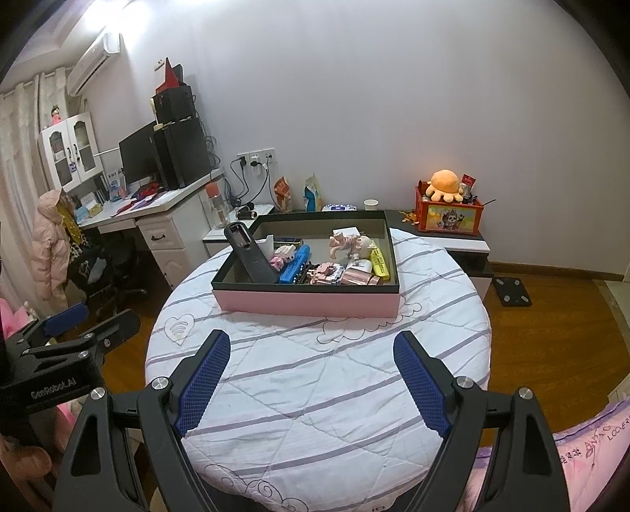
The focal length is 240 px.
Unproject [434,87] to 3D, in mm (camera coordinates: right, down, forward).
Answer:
(613, -902, 823)

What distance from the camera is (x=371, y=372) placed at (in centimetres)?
26.7

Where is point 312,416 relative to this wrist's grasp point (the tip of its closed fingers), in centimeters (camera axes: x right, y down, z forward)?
(0.1, 12.4, 10.5)

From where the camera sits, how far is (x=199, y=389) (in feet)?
0.252

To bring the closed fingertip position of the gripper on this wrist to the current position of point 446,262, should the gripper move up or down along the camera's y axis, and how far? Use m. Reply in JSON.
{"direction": "up", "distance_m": 0.050}

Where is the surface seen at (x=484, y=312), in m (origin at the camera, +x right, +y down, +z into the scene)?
(0.278, 0.068, 0.309)

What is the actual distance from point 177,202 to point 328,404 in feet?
3.959

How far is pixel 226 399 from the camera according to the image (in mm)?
258

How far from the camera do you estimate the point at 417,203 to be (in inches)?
43.81

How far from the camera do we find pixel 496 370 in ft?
2.679

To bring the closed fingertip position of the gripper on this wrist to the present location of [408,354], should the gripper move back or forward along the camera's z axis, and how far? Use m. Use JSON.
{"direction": "back", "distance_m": 0.034}

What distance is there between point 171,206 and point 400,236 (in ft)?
3.362

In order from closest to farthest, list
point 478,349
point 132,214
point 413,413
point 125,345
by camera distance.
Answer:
1. point 413,413
2. point 478,349
3. point 132,214
4. point 125,345

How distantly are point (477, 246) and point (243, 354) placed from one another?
42.87 inches

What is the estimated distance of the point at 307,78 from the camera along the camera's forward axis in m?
0.951

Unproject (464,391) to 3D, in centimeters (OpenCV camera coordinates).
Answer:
(5.4, 4.3, 6.5)

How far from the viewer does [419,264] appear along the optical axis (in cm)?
40.8

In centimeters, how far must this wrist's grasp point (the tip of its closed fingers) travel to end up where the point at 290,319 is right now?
23.3

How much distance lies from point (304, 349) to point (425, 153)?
1196mm

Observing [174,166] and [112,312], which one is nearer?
[174,166]

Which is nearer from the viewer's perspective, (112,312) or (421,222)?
(421,222)

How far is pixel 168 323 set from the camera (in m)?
0.372

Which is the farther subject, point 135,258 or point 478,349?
point 135,258

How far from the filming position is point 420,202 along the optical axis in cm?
103.7

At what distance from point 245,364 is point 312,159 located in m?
1.194

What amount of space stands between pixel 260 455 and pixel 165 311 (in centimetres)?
32.2

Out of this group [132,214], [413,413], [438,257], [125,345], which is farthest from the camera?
[125,345]
